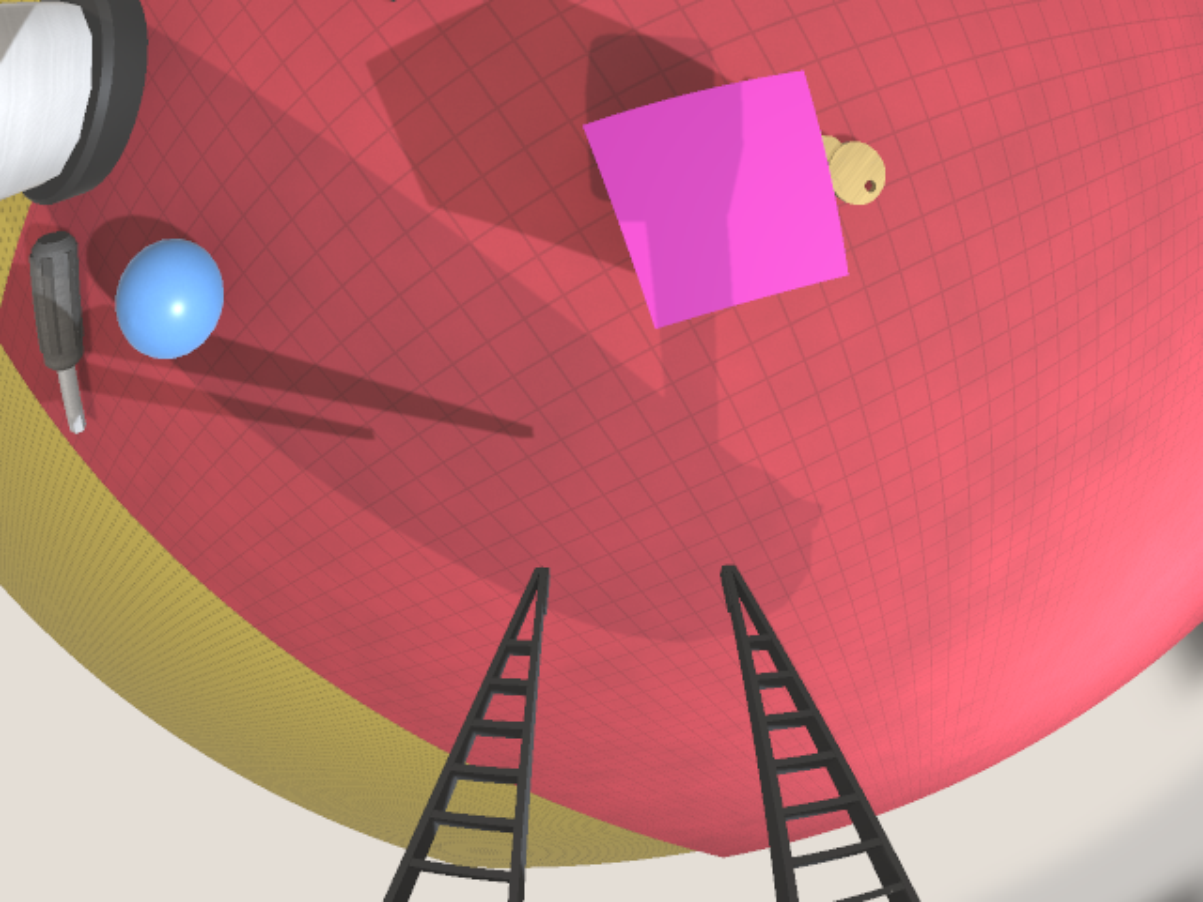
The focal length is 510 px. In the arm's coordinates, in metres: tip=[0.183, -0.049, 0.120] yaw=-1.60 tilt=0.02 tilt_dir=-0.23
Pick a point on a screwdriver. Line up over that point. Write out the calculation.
Screwdriver: pixel (59, 314)
Spot straight below the gripper: (628, 472)
Offset right in the picture: about -0.233 m
Offset up in the picture: about 0.091 m
Picture right, in the arm's axes = (cos(yaw), sin(yaw)) = (cos(-1.60), sin(-1.60)) = (-0.029, -1.000)
Picture up, in the arm's axes = (-sin(yaw), cos(yaw)) = (1.000, -0.029)
Move = offset right * picture right + offset up * picture up = -0.233 * (-0.029, -1.000) + 0.091 * (1.000, -0.029) = (0.098, 0.230) m
New position = tip + move = (0.183, -0.049) + (0.098, 0.230) = (0.281, 0.181) m
Length of the move = sqrt(0.098^2 + 0.230^2) = 0.250 m
Lined up before moving (within 0.02 m)? 0.250 >= 0.02, so no
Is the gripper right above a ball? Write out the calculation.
Ball: pixel (170, 299)
Spot straight below the gripper: (628, 472)
Offset right in the picture: about -0.137 m
Offset up in the picture: about 0.087 m
Picture right, in the arm's axes = (cos(yaw), sin(yaw)) = (cos(-1.60), sin(-1.60)) = (-0.029, -1.000)
Picture up, in the arm's axes = (-sin(yaw), cos(yaw)) = (1.000, -0.029)
Move = offset right * picture right + offset up * picture up = -0.137 * (-0.029, -1.000) + 0.087 * (1.000, -0.029) = (0.091, 0.134) m
New position = tip + move = (0.183, -0.049) + (0.091, 0.134) = (0.274, 0.085) m
Length of the move = sqrt(0.091^2 + 0.134^2) = 0.162 m
Lined up (within 0.02 m)? 0.162 >= 0.02, so no
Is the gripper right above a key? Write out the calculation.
Key: pixel (854, 170)
Spot straight below the gripper: (628, 472)
Offset right in the picture: about 0.064 m
Offset up in the picture: about 0.110 m
Picture right, in the arm's axes = (cos(yaw), sin(yaw)) = (cos(-1.60), sin(-1.60)) = (-0.029, -1.000)
Picture up, in the arm's axes = (-sin(yaw), cos(yaw)) = (1.000, -0.029)
Move = offset right * picture right + offset up * picture up = 0.064 * (-0.029, -1.000) + 0.110 * (1.000, -0.029) = (0.108, -0.067) m
New position = tip + move = (0.183, -0.049) + (0.108, -0.067) = (0.291, -0.116) m
Length of the move = sqrt(0.108^2 + (-0.067)^2) = 0.127 m
Lined up (within 0.02 m)? 0.127 >= 0.02, so no
